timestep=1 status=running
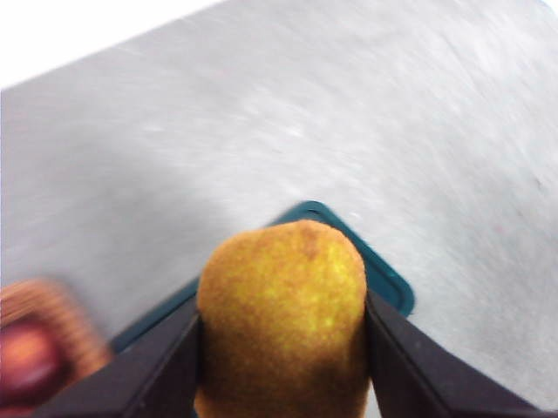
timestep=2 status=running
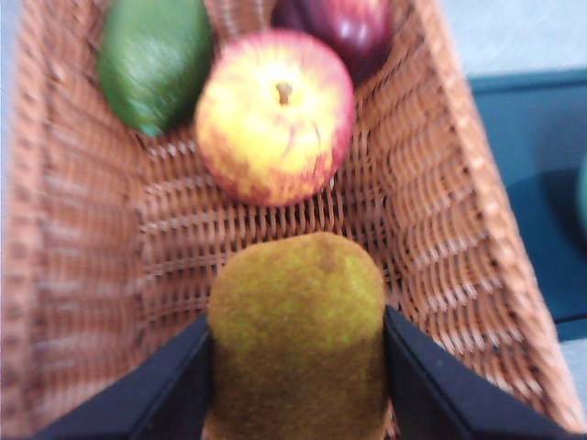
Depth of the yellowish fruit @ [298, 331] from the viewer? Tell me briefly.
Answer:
Its depth is about 3.9 in.
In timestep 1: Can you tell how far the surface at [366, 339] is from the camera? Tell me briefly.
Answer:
The depth is 4.5 in.
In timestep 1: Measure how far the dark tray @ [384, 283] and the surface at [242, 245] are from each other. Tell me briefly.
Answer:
Around 12.9 in, point to point.
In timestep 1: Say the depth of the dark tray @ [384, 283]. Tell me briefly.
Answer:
16.3 in, roughly.
